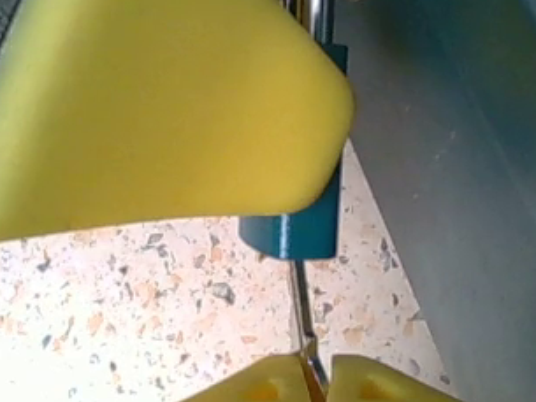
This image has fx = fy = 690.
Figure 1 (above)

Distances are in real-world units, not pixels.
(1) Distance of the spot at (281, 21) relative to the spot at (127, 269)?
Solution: approx. 4 in
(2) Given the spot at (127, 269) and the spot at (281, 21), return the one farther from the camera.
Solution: the spot at (127, 269)
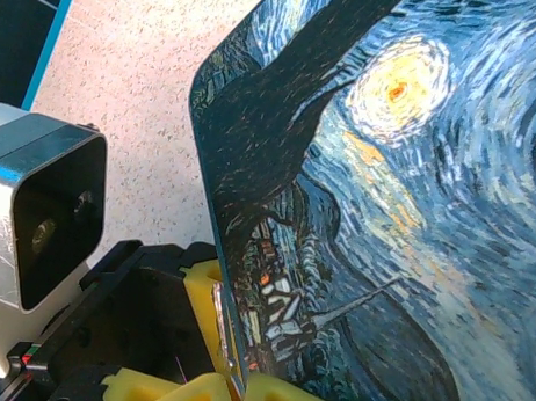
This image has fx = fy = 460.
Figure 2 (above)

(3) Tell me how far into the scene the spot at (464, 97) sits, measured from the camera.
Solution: approx. 4 in
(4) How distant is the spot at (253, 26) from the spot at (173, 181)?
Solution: approx. 6 in
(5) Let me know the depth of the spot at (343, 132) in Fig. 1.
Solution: approx. 3 in
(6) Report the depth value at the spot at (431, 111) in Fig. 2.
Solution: approx. 4 in
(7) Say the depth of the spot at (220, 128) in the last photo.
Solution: approx. 6 in
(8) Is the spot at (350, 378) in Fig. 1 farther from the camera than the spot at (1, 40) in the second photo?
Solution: no
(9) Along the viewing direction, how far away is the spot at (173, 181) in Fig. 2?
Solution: approx. 11 in
